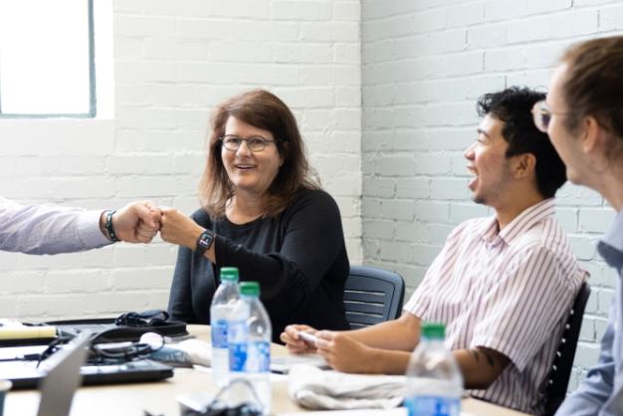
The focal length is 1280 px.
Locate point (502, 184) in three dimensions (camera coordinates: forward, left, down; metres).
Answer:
(2.84, -0.42, -0.05)

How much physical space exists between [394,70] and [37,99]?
4.65ft

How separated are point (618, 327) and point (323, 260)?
143 centimetres

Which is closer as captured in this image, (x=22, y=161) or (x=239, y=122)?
(x=239, y=122)

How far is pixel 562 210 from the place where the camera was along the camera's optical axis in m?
4.22

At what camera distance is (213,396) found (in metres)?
2.23

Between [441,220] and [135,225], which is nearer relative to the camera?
[135,225]

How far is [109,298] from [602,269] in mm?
1888

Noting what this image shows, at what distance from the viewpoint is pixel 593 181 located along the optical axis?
232 cm

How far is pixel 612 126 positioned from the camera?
7.37ft

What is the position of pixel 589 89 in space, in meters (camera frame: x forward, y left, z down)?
(2.26, -0.48, -0.21)

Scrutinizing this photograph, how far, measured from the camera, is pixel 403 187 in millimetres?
5084

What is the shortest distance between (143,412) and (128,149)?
2895 millimetres

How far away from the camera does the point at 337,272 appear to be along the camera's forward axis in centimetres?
366

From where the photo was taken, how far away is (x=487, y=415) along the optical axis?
2.14 metres

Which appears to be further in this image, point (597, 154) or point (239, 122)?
point (239, 122)

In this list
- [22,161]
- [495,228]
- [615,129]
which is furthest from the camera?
[22,161]

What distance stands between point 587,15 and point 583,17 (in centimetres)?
2

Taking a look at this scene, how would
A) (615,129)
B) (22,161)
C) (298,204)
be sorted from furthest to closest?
(22,161) > (298,204) > (615,129)

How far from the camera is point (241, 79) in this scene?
16.8ft

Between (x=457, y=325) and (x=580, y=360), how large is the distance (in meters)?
1.51

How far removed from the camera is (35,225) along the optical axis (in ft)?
12.5

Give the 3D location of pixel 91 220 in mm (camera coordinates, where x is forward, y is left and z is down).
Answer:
(3796, 661, 37)
